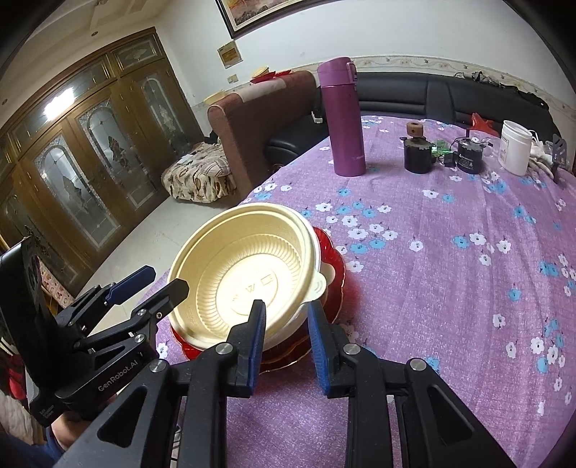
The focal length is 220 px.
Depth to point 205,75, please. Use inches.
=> Roughly 82.4 in
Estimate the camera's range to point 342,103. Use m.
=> Roughly 0.307 m
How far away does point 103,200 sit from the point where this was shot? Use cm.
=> Roughly 210.0 cm
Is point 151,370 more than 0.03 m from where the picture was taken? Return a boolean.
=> True
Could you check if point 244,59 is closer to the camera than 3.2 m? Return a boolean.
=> True
